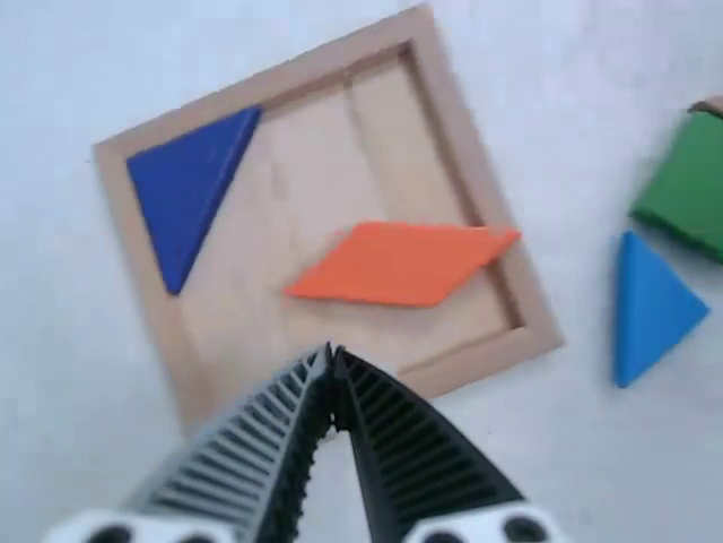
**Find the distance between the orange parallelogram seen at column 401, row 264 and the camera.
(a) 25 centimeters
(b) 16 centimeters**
b

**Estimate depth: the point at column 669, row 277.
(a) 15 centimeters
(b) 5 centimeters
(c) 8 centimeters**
a

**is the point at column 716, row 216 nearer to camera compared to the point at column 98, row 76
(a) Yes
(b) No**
a

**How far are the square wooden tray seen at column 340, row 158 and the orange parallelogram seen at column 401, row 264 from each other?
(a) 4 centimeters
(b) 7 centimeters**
a

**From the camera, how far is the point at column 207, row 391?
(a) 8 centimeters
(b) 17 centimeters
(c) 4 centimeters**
b

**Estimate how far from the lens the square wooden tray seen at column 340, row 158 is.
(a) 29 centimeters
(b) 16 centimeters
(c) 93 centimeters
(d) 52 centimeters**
b

